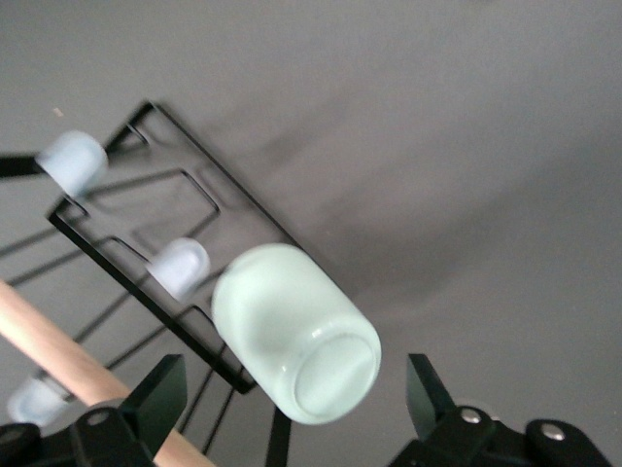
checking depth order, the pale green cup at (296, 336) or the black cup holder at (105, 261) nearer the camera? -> pale green cup
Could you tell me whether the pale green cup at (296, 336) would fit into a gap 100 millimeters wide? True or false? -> true
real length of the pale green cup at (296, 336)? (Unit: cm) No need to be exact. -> 9
